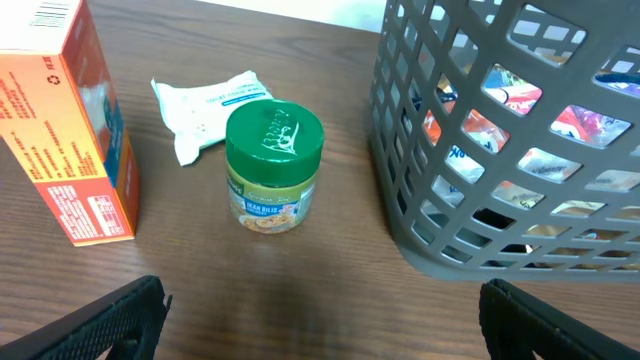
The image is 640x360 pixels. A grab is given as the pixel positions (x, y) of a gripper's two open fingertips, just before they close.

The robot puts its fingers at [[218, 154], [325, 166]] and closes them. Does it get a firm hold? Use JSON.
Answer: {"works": true}

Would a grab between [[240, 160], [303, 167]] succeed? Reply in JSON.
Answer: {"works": false, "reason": "too_narrow"}

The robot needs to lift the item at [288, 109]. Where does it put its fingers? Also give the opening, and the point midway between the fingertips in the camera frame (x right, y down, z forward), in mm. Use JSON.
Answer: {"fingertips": [[212, 154], [330, 164]], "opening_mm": 86, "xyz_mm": [-36, -16, 238]}

